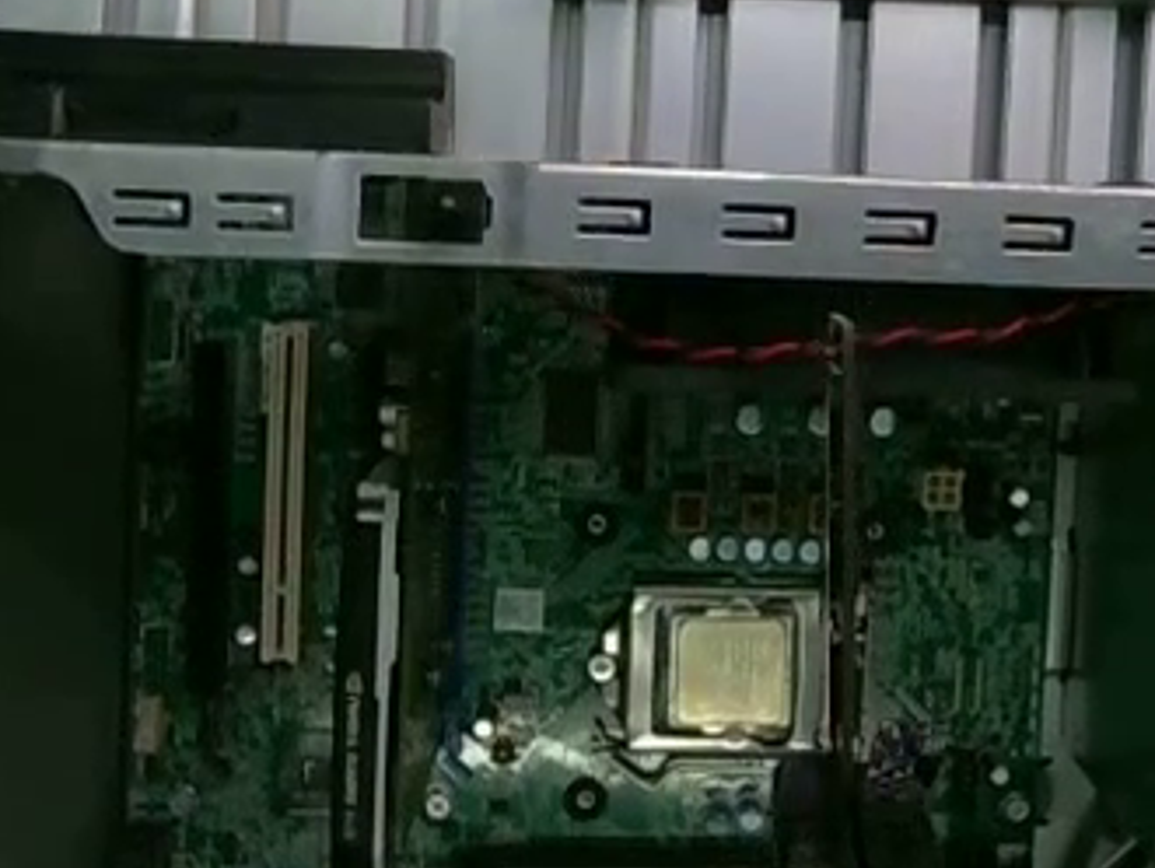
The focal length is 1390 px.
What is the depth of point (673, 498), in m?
0.364
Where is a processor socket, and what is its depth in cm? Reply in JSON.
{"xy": [729, 666], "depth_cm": 36.8}
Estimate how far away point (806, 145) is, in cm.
38.2
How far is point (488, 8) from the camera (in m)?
0.373
